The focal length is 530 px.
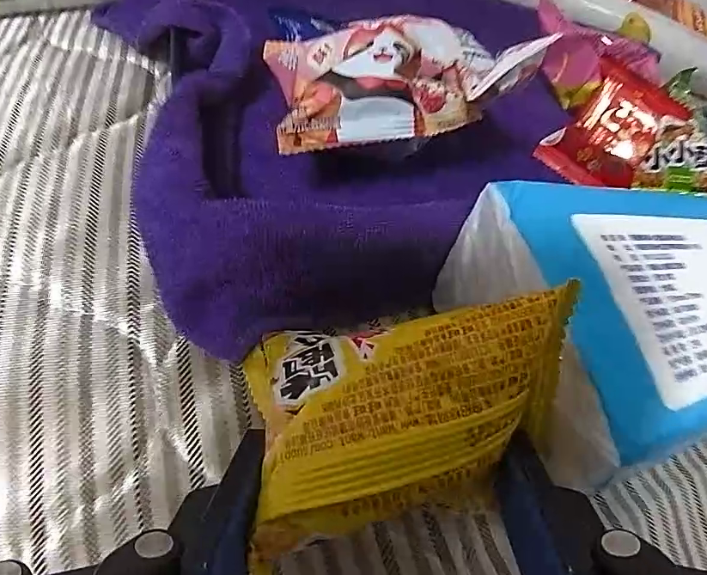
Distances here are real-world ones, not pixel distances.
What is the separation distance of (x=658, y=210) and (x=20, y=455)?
218 mm

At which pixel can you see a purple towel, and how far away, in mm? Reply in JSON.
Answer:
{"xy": [292, 219], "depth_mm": 144}

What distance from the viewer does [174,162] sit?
14.6 cm

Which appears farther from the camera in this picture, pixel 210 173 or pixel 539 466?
pixel 210 173

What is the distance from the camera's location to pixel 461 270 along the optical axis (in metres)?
0.163

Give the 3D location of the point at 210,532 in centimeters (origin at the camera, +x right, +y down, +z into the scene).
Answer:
(-2.4, 4.0, 7.8)

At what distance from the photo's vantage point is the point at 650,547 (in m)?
0.069

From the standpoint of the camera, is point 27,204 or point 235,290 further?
point 27,204

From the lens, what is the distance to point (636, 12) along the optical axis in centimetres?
35.6

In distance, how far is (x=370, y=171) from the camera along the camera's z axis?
0.216m

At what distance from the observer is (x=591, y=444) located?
0.112m

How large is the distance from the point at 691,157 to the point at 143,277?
10.37 inches

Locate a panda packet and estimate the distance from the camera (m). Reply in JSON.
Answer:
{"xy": [387, 90], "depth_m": 0.168}

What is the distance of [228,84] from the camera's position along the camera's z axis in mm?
200

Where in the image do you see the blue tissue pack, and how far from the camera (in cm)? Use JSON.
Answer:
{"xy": [696, 305], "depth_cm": 13.7}

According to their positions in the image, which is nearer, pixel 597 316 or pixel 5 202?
pixel 597 316

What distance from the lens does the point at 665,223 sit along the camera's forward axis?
158 millimetres

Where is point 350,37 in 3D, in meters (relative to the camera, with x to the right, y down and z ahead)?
(-0.002, -0.098, 0.191)

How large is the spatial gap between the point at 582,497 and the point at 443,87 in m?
0.153

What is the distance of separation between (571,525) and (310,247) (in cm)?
9.9

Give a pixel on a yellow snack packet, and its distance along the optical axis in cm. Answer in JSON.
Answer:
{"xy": [404, 400], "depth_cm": 9.9}
